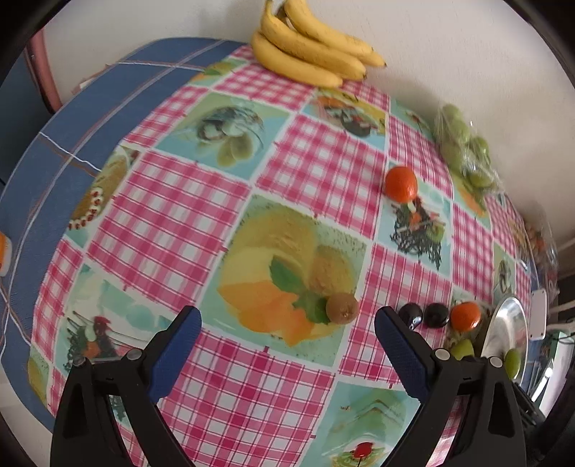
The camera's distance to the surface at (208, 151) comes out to 7.7 in.
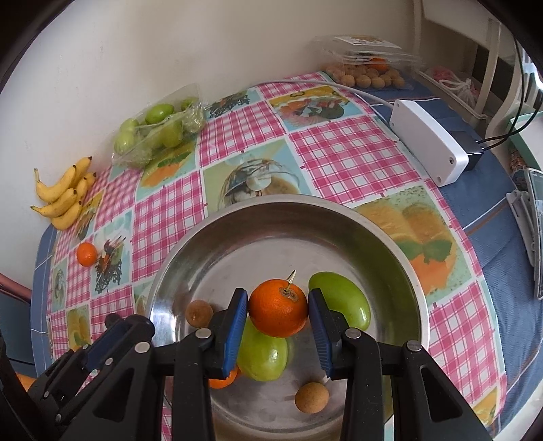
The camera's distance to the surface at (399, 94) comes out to 9.9 in.
